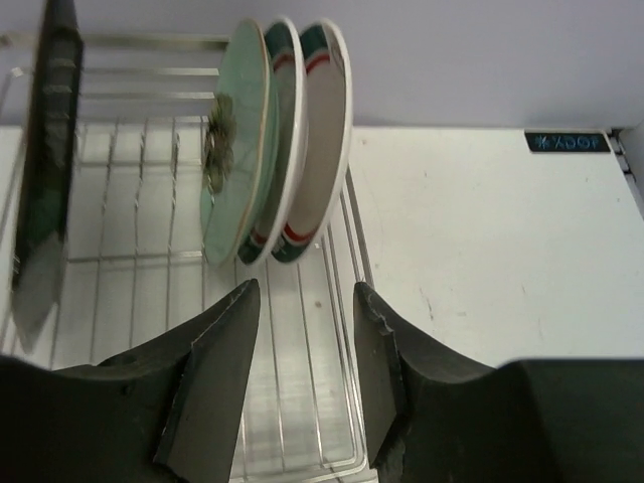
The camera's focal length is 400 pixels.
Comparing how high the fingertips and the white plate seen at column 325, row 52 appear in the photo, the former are lower.
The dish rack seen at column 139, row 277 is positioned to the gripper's left.
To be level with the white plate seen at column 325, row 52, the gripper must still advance 18.6 centimeters.
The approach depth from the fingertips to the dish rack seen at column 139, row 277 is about 13.6 centimeters.
